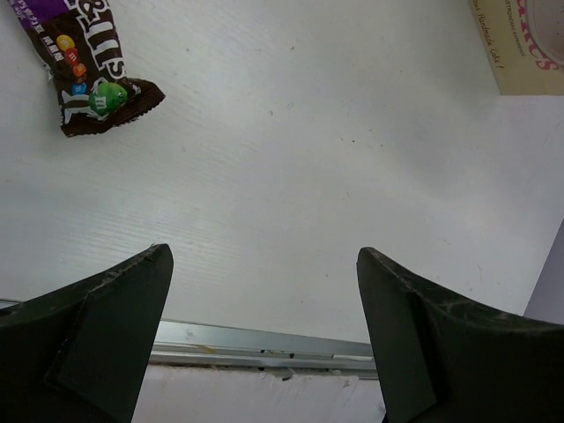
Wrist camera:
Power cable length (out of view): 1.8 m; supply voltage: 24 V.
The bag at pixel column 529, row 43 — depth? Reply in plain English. It's roughly 0.363 meters from the lens.
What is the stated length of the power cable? 1.8 m
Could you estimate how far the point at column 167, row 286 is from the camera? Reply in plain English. Close to 0.146 meters.
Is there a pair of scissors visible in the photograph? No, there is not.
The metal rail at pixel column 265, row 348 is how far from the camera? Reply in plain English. It's roughly 0.348 meters from the lens.
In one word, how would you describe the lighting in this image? Dim
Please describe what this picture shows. Two black gripper fingers are positioned above a pale surface that holds a brown candy packet at the upper left and part of a tan printed box at the upper right, with a metallic strip running along the near edge.
